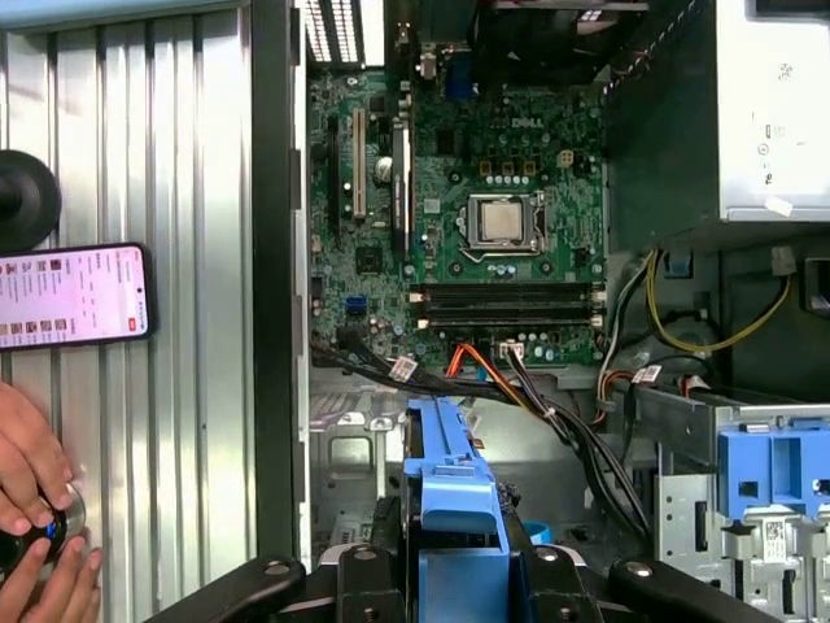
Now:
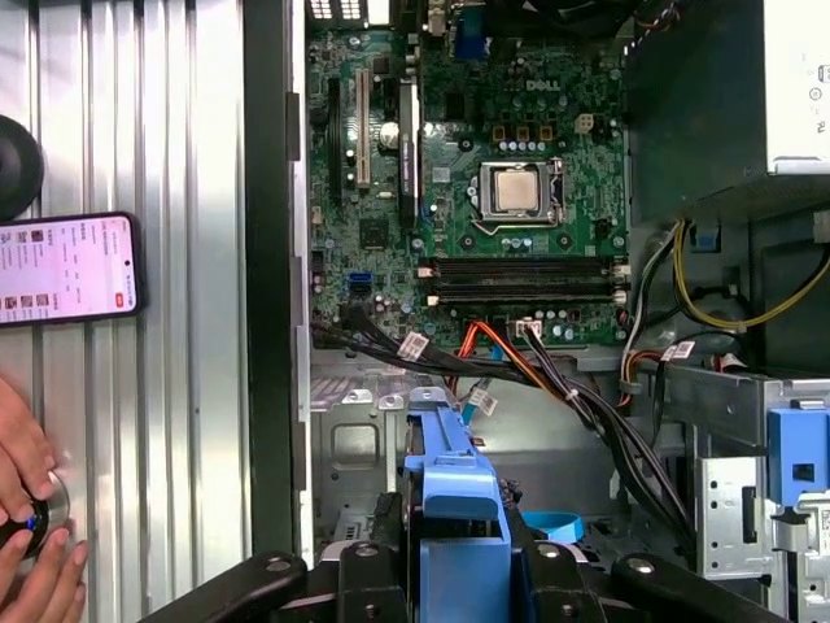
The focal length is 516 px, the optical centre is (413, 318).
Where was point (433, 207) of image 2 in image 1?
[424, 236]
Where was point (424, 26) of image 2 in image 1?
[417, 68]
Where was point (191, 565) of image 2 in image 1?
[198, 568]
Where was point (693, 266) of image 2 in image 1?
[667, 291]
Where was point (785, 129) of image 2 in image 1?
[736, 180]
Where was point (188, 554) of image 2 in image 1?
[196, 559]
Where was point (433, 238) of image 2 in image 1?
[424, 265]
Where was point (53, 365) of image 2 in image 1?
[70, 384]
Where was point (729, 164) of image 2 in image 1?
[690, 207]
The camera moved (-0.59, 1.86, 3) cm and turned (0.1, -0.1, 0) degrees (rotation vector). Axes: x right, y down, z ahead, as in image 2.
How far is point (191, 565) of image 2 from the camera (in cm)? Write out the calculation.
Match in image 1: (198, 568)
Lens distortion: small
Corrected for the turn = (198, 568) rotated by (-0.1, 0.1, 0) degrees = (199, 569)
Shift in x = 199 − 191 = 8 px, too small to triangulate
Estimated depth ≈ 40.1 cm
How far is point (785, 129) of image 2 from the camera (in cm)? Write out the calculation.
Match in image 1: (736, 180)
Lens distortion: small
Corrected for the turn = (736, 180) rotated by (-0.1, 0.1, 0) degrees = (737, 181)
Shift in y = 181 − 129 = 52 px
Pixels from centre = 181 − 318 = -137 px
Depth = (focal length × move down − pixels from centre × move ahead) / shift = (516 × 1.86 − (-137) × 3) / 52 = (959.76 − (-411)) / 52 = 1370.76 / 52 = 26.4 cm
